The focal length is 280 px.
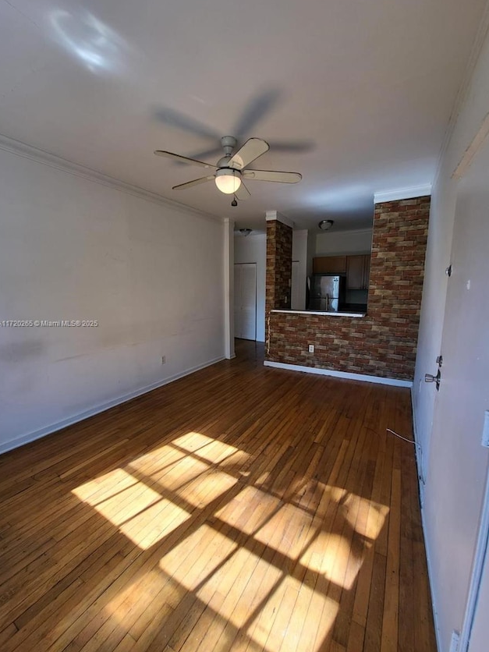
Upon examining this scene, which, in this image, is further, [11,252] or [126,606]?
[11,252]

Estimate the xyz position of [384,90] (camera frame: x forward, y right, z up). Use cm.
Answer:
(169, 87, 145)

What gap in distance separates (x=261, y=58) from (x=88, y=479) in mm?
2970

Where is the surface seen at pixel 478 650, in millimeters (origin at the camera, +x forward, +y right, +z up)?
(738, 621, -861)

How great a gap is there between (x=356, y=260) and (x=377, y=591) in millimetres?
5520

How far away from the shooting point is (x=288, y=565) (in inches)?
58.0

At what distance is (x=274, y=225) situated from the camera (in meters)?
4.68

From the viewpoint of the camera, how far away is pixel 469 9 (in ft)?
3.87

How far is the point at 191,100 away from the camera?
5.88ft

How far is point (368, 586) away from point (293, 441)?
4.14 feet

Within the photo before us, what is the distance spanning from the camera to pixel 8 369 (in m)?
2.44

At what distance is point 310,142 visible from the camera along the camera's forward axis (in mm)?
2298

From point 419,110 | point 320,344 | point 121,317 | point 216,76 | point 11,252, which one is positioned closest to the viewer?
point 216,76

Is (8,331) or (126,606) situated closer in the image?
(126,606)

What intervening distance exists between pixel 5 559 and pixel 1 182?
268cm

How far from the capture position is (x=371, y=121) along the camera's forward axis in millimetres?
2017

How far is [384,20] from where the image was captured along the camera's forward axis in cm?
124

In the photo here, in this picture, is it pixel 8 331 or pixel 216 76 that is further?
pixel 8 331

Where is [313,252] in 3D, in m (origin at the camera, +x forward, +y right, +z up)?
(6.47, 1.61, 1.73)

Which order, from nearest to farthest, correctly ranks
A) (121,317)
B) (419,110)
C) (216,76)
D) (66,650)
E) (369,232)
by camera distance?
(66,650) → (216,76) → (419,110) → (121,317) → (369,232)

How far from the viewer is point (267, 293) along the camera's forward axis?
16.1 ft

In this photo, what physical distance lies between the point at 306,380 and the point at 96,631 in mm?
3466

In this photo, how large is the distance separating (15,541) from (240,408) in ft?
7.03
